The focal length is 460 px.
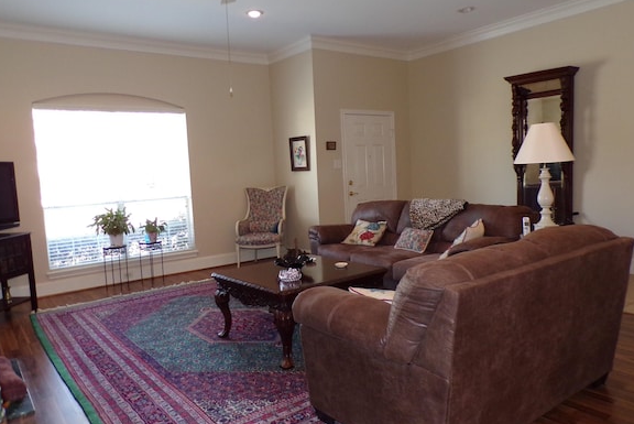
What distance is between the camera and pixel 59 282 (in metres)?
4.90

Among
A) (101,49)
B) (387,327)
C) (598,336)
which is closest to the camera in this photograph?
(387,327)

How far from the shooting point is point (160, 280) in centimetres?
534

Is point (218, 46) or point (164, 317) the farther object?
point (218, 46)

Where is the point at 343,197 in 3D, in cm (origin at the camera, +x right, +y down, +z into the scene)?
(35, -19, 596)

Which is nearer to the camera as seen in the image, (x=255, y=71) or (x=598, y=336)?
(x=598, y=336)

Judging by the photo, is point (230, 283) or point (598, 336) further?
point (230, 283)

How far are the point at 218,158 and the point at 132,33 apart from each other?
1.75 metres

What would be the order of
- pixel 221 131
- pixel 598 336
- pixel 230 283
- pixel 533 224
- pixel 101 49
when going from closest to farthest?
pixel 598 336
pixel 230 283
pixel 533 224
pixel 101 49
pixel 221 131

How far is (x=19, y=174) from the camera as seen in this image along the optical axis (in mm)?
4584

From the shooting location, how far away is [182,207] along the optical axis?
18.9ft

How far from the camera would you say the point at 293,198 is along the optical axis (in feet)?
20.2

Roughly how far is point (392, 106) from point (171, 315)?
13.5ft

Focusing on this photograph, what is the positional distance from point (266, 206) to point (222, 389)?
3.64 m

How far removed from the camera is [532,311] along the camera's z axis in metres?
1.76

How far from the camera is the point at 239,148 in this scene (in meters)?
6.07

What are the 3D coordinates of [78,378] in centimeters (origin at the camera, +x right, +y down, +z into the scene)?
(-146, 102, 278)

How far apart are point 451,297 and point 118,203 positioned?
4.68 m

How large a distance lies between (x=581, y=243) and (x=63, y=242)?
490 cm

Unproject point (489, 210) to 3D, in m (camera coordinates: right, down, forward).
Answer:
(1.43, -0.01, 3.86)

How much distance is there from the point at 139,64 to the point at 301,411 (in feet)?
14.7

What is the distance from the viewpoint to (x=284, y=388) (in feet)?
8.36

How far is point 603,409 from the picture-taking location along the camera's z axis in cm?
222
